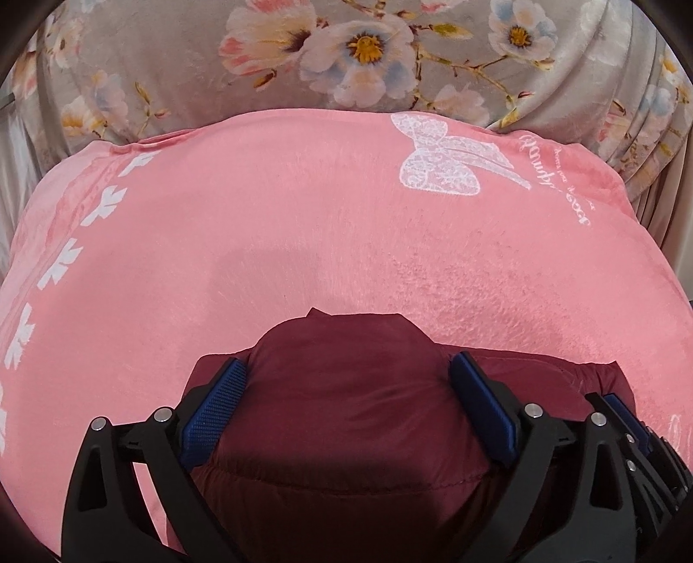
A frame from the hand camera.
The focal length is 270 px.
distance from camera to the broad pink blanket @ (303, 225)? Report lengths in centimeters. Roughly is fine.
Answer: 26cm.
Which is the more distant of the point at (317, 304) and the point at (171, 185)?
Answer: The point at (171, 185).
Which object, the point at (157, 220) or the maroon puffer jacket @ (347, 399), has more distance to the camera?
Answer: The point at (157, 220).
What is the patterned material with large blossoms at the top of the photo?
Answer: Floral fabric
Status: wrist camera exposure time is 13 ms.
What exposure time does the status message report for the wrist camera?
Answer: The status message reports an exposure time of 13 ms.
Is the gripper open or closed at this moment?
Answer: The gripper is open, with its blue-padded fingers spread apart.
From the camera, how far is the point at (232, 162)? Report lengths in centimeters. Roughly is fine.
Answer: 34cm.
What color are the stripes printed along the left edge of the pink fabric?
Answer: The printed shapes along the left edge of the pink fabric are white bows, not stripes.
